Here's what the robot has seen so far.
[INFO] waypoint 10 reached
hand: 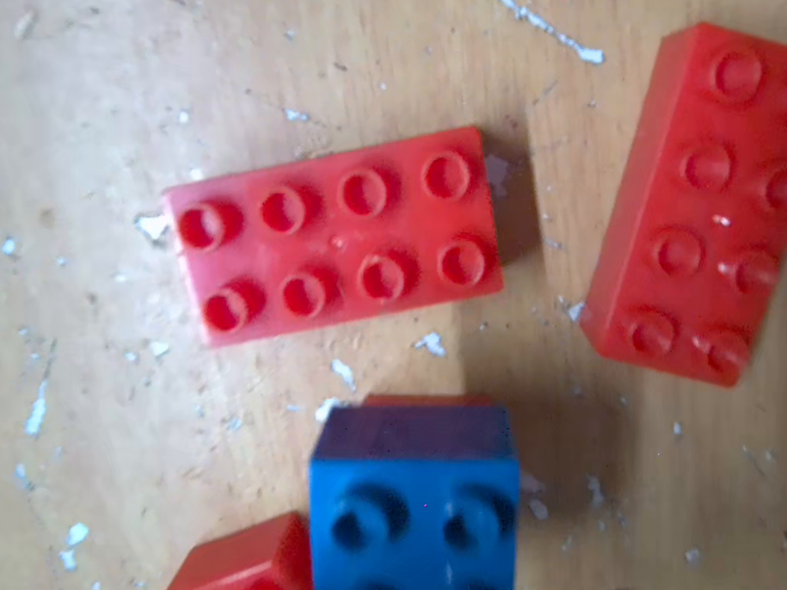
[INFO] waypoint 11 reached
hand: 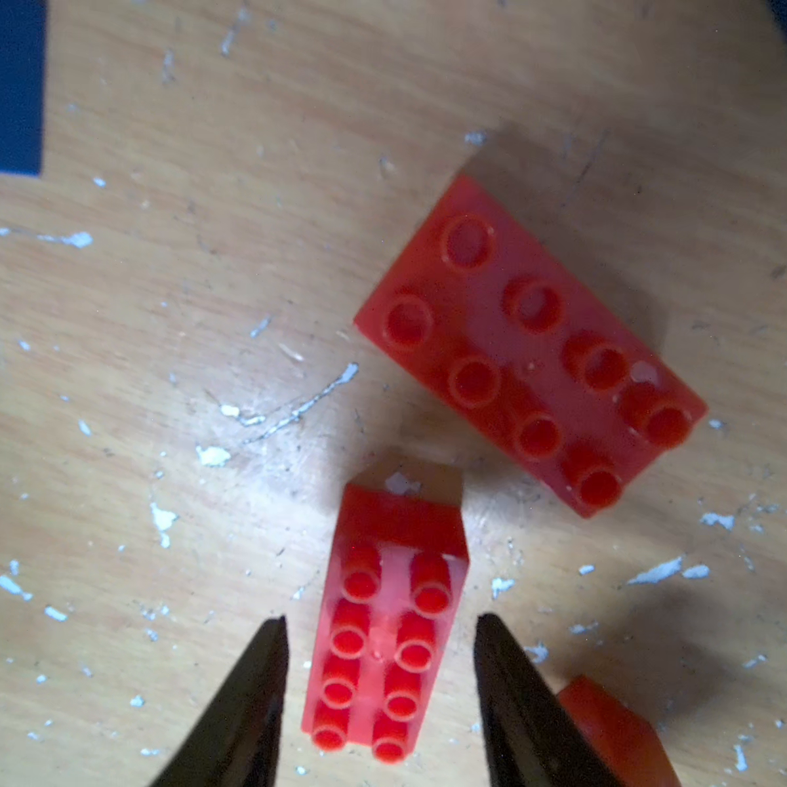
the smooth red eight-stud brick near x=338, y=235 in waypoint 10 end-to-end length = 62 mm
